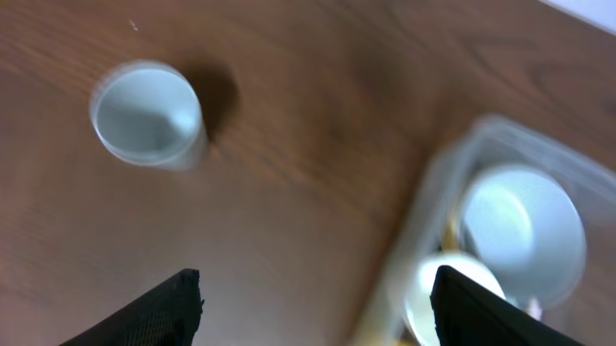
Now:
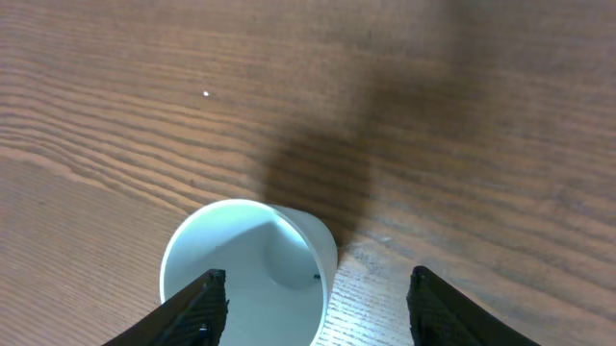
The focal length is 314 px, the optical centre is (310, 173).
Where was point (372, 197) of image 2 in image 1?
[234, 115]
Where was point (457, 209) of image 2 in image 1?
[281, 129]
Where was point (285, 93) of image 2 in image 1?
[191, 42]
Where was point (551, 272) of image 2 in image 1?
[321, 169]
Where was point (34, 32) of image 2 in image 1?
out of view
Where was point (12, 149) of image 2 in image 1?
out of view
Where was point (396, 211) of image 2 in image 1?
[246, 125]
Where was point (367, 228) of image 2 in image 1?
[227, 132]
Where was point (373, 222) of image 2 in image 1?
[232, 129]
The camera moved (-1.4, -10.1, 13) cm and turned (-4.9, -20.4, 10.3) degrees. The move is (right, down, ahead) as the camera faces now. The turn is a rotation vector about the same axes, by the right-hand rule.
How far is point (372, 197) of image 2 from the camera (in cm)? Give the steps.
Match in image 1: (234, 115)
Lens distortion: small
Without the rotation = (234, 115) rotated by (4.9, 20.4, -10.3) degrees = (335, 93)
Shift in y = 93 - 197 = -104 px
Pixels from centre = 93 - 173 = -80 px
Depth = (focal length · move down - pixels from centre · move ahead) / shift = (314 · (-10.1) - (-80) · 13) / (-104) = (-3171.4 - (-1040)) / (-104) = -2131.4 / (-104) = 20.5 cm
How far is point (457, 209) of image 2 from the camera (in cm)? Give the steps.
Match in image 1: (281, 129)
Lens distortion: small
Without the rotation = (281, 129) rotated by (4.9, 20.4, -10.3) degrees = (384, 95)
Shift in y = 95 - 209 = -114 px
Pixels from centre = 95 - 173 = -78 px
Depth = (focal length · move down - pixels from centre · move ahead) / shift = (314 · (-10.1) - (-78) · 13) / (-114) = (-3171.4 - (-1014)) / (-114) = -2157.4 / (-114) = 18.9 cm
